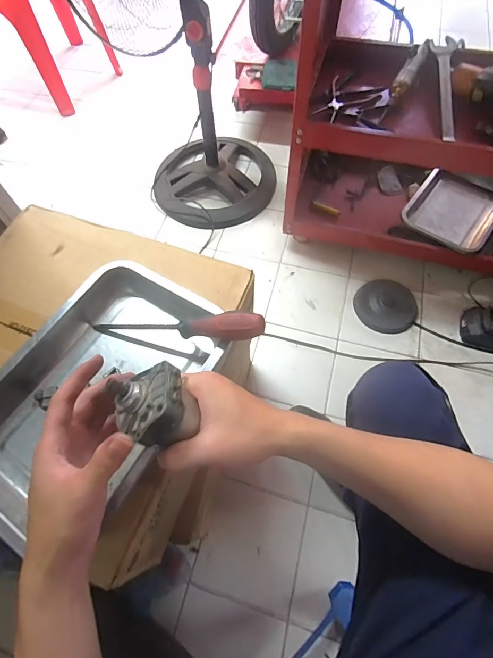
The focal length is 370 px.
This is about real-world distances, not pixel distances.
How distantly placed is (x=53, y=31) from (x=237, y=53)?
85.8 cm

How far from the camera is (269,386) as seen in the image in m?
0.921

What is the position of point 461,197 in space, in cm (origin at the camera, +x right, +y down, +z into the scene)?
(60.4, -37.4, 105.9)

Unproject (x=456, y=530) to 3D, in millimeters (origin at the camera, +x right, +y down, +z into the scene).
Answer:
(171, 164, 327)

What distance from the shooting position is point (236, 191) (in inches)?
45.40

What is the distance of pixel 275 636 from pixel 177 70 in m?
1.767

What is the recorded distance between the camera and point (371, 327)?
0.990m

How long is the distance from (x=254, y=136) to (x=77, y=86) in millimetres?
755

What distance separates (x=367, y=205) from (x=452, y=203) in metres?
0.230

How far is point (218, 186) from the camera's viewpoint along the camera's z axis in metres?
1.154

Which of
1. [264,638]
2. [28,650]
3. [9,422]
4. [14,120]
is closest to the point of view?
[28,650]

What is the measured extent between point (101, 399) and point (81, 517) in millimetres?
105

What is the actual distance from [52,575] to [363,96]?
3.359ft

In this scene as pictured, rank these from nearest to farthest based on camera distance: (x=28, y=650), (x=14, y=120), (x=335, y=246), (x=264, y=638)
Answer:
(x=28, y=650) < (x=264, y=638) < (x=335, y=246) < (x=14, y=120)

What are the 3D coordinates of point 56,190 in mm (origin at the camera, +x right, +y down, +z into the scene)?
(-641, -469, 1204)

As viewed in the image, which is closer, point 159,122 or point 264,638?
point 264,638

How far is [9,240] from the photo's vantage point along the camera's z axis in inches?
22.41

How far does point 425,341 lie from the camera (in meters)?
0.968

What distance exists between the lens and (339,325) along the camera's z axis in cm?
99.4

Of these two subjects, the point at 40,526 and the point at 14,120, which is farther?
the point at 14,120

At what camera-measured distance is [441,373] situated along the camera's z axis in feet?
3.082

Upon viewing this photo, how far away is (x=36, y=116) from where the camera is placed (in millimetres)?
1372
